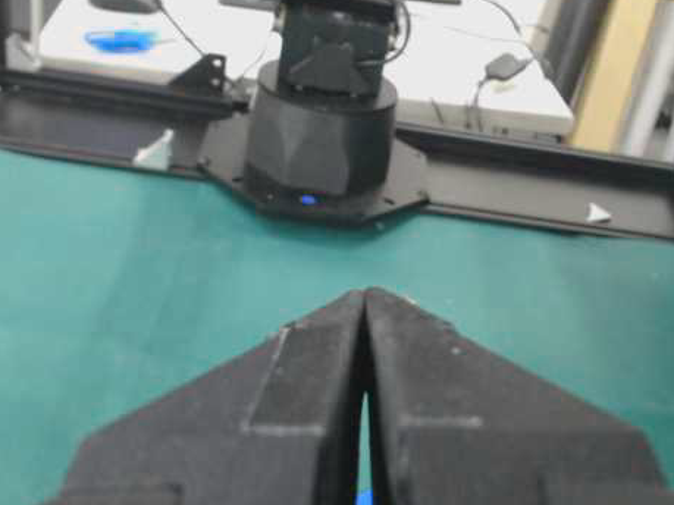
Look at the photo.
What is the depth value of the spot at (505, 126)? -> Close to 121.5 cm.
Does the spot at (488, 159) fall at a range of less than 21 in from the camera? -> No
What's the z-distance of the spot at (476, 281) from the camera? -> About 74.6 cm from the camera.
